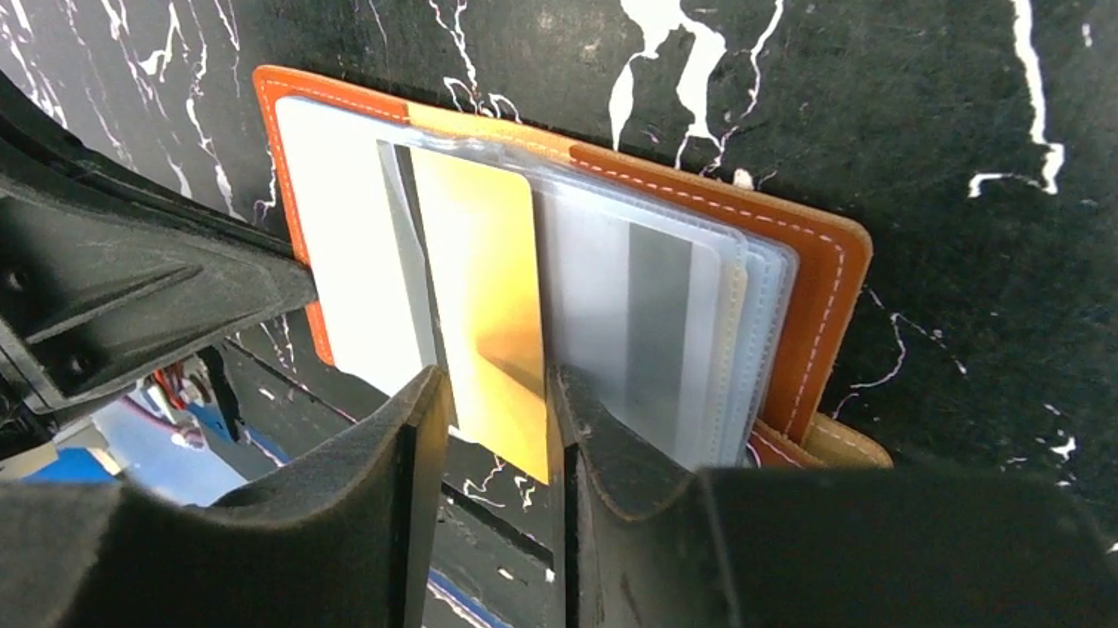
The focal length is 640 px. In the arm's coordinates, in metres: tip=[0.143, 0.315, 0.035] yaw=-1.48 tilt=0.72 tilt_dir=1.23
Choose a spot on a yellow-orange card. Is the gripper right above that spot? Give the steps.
Yellow-orange card: pixel (473, 194)
Where the gripper would land: (517, 362)
Error right in the picture ≈ -0.012 m
Error up in the picture ≈ 0.040 m
Picture right, in the arm's axes = (cos(yaw), sin(yaw)) = (cos(-1.48), sin(-1.48)) = (0.091, -0.996)
Picture up, in the arm's axes = (-sin(yaw), cos(yaw)) = (0.996, 0.091)
Move = error right * picture right + error up * picture up = -0.012 * (0.091, -0.996) + 0.040 * (0.996, 0.091) = (0.039, 0.016) m
New position = tip + move = (0.143, 0.315) + (0.039, 0.016) = (0.182, 0.331) m
Length of the move = sqrt(0.039^2 + 0.016^2) = 0.042 m
Lined up (within 0.02 m)? 0.042 >= 0.02, so no
